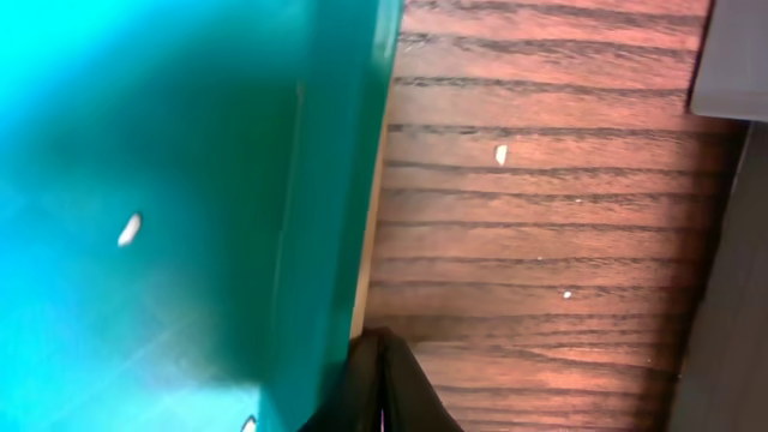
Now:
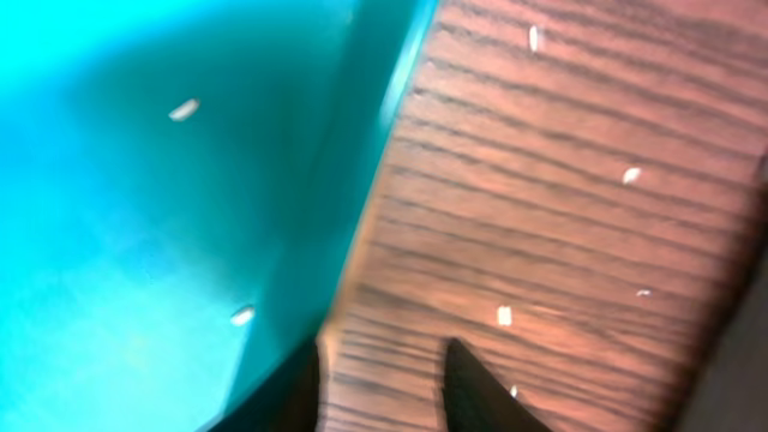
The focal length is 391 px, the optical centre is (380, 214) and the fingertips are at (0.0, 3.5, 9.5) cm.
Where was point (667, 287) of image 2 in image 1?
[599, 281]
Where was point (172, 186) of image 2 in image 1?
out of view
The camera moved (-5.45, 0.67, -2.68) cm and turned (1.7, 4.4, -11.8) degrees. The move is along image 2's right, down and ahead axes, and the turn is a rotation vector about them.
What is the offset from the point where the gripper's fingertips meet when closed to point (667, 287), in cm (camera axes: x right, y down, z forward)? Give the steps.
Match in image 1: (599, 281)
Lens distortion: small
With the camera's turn undone = (599, 281) rotated by (-1.7, -4.4, 11.8) degrees = (544, 329)
Disparity in x = 544 - 667 = -123 px
Pixels from centre = 544 - 380 = 164 px
Depth = (focal length * move right - pixels from centre * move ahead) / disparity = (391 * (-5.45) - 164 * (-2.68)) / (-123) = (-2130.95 - (-439.52)) / (-123) = -1691.43 / (-123) = 13.8 cm
Right of the camera: about 10.3 cm
Down from the camera: about 2.6 cm
From the fingertips = (right, down, depth) - fingertips = (10.3, 2.6, 13.8) - (0.0, 3.5, 9.5) = (10.3, -0.9, 4.3) cm
Would closing now pinch that exact spot? no
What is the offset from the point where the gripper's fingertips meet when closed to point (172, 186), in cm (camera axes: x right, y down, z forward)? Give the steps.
Match in image 1: out of view, so can't triangulate
Estimated depth: about 9.7 cm
Right of the camera = (x - centre x) * depth / focal length = (172 - 380) * 9.7 / 391 = -5.2 cm
Down from the camera = (y - centre y) * depth / focal length = (186 - 214) * 9.7 / 391 = -0.7 cm
From the fingertips = (right, down, depth) - fingertips = (-5.2, -0.7, 9.7) - (0.0, 3.5, 9.5) = (-5.2, -4.2, 0.2) cm
Would closing now pinch that exact spot? no
